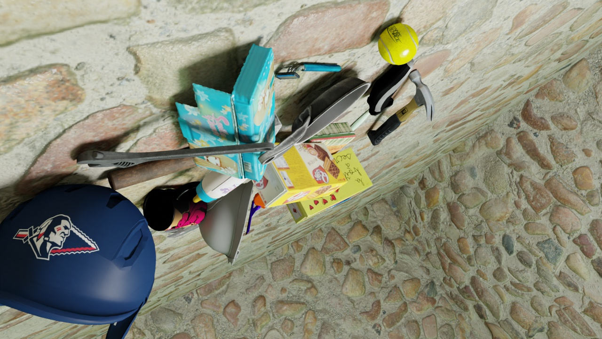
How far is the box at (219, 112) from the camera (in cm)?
63.9
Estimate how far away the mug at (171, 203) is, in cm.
87.2
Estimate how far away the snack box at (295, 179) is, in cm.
88.2
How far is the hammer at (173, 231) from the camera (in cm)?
103.9
